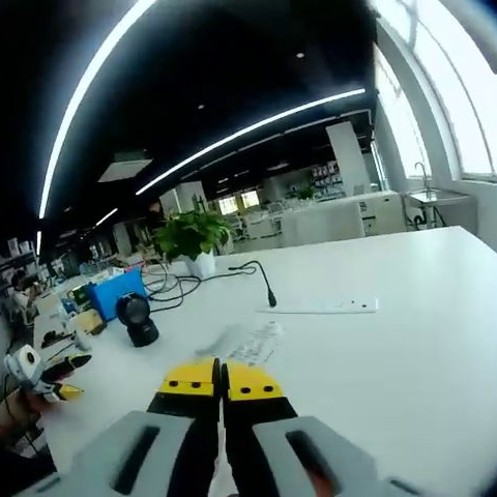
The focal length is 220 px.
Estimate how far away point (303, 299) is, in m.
0.52
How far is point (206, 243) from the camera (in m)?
0.93
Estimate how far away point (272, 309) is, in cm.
52.6
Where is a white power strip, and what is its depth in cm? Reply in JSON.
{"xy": [334, 305], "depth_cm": 44.3}
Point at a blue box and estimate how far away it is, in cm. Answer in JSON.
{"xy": [105, 294], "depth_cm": 72.7}
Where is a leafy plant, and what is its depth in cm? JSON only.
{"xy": [189, 233], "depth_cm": 93.3}
